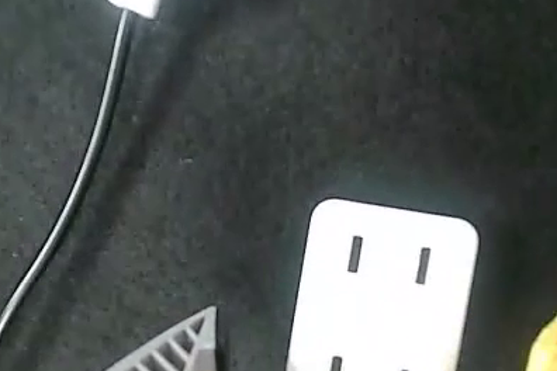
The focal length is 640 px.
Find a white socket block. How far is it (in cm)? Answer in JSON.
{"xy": [377, 343], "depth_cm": 11.5}
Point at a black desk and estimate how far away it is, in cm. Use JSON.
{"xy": [553, 69], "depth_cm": 12.4}
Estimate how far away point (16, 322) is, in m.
0.149
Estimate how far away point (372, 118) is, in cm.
13.1
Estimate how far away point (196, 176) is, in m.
0.139
